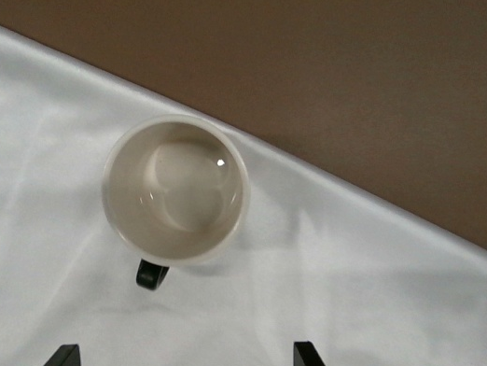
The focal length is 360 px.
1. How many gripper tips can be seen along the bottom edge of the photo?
There are two gripper tips along the bottom edge.
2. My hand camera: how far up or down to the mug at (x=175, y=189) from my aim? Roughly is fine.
up by 7 cm
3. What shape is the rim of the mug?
The rim of the mug is round.
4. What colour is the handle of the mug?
Black or very dark
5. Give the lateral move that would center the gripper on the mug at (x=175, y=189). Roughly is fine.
left by 2 cm
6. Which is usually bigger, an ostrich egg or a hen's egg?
An ostrich egg
